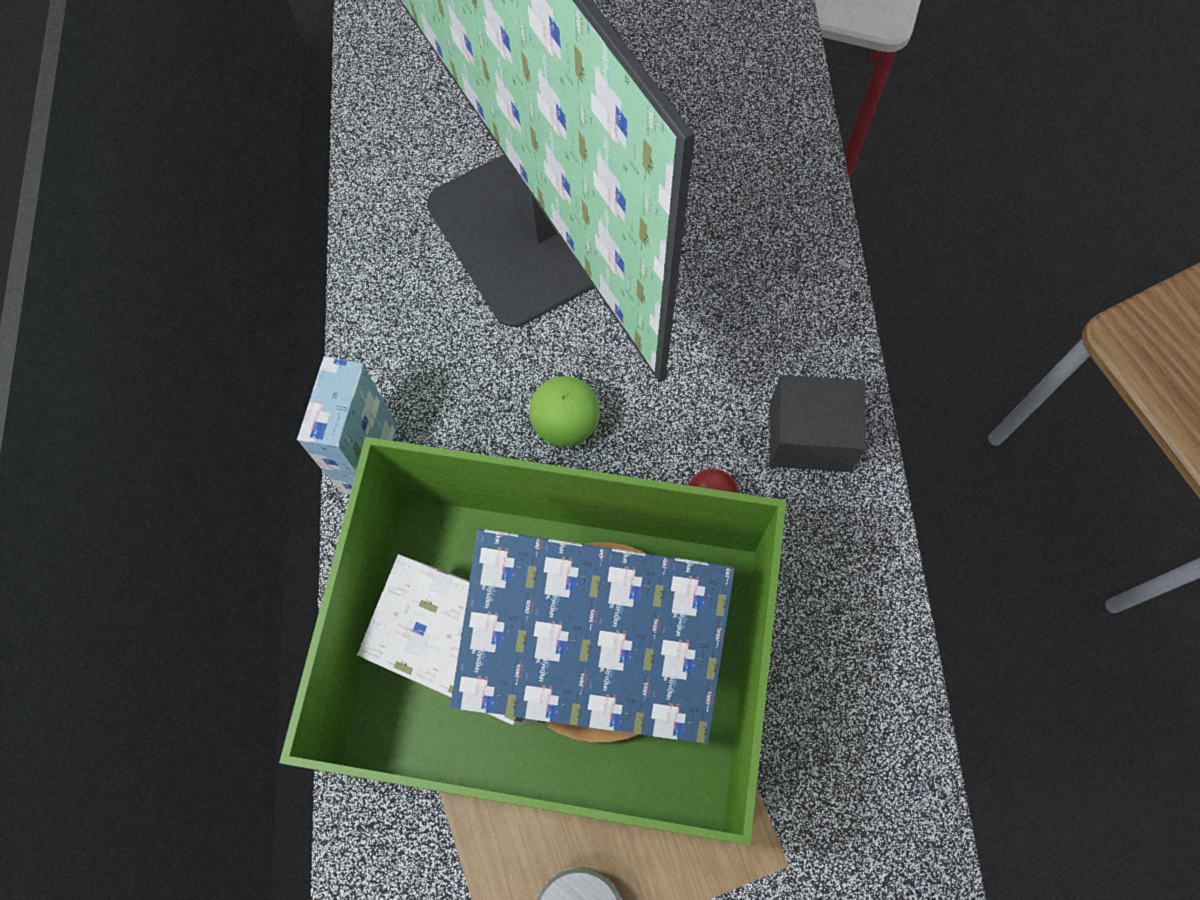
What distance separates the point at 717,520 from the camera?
3.264ft

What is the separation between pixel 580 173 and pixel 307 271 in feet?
4.69

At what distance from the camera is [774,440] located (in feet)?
3.56

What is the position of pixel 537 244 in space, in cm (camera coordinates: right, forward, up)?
(-7.5, 121.0, 24.8)

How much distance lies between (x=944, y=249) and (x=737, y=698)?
1458 mm

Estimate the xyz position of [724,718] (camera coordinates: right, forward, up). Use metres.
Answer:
(0.127, 1.020, -0.273)

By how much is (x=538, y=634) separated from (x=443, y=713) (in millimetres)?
198

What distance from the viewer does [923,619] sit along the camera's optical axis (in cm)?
105.6

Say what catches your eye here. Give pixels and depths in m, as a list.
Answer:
- book (592,636): 0.896 m

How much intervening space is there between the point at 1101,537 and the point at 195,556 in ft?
5.36

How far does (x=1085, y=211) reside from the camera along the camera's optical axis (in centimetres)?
219.2

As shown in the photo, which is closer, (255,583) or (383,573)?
(383,573)

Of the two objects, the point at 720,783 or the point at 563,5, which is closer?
the point at 563,5

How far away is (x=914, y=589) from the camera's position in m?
1.07

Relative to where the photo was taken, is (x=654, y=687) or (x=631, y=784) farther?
(x=631, y=784)

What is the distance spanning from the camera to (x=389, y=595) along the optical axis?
96.1 cm

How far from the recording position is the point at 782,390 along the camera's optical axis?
42.02 inches

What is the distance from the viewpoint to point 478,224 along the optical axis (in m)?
1.22
